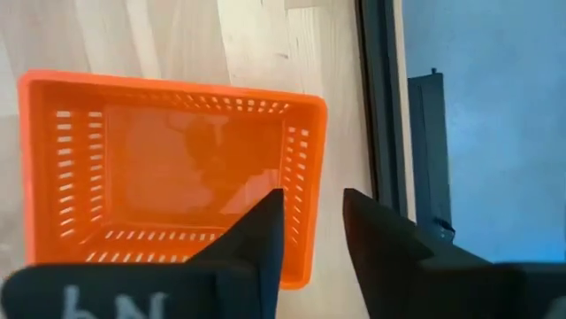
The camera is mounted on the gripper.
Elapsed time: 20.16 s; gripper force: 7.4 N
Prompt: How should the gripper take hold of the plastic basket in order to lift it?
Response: The gripper should grasp the basket firmly by its rim and keep it level while lifting.

Prompt: Is the separation between the spot at x=527, y=221 and the camera under 20 in? Format: JSON
Response: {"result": false}

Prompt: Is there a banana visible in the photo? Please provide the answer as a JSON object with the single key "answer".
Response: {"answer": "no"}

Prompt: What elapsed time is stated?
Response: 20.16 s

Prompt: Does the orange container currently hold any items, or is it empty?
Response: The orange container is empty.

Prompt: depth of the spot at x=357, y=143
Give it in inches. Format: JSON
Response: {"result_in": 8.9}

Prompt: Identify whichever of the orange basket at x=168, y=177 and the spot at x=307, y=118 lies farther from the camera. Format: JSON
Response: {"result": "orange basket at x=168, y=177"}

Prompt: Looking at this photo, is the spot at x=330, y=274 farther from the camera than the spot at x=536, y=128? Format: JSON
Response: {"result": false}

